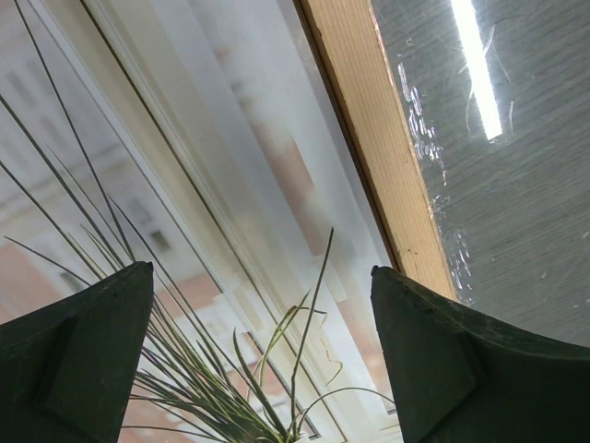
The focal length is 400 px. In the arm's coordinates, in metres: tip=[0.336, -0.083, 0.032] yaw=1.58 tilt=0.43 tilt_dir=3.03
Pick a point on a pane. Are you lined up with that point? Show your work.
Pane: pixel (543, 193)
Where the gripper would land: (260, 255)
Offset right in the image ~ 0.116 m
Offset up in the image ~ 0.023 m
Image right, in the arm's axes = (cos(yaw), sin(yaw)) = (cos(1.58), sin(1.58)) = (-0.009, 1.000)
Image up, in the arm's axes = (-sin(yaw), cos(yaw)) = (-1.000, -0.009)
Move = offset right * image right + offset up * image up = 0.116 * (-0.009, 1.000) + 0.023 * (-1.000, -0.009) = (-0.024, 0.116) m
Target = tip + move = (0.336, -0.083) + (-0.024, 0.116) = (0.312, 0.033) m
Distance to move = sqrt((-0.024)**2 + 0.116**2) = 0.118 m
Lined up (within 0.02 m)? 0.118 >= 0.02, so no
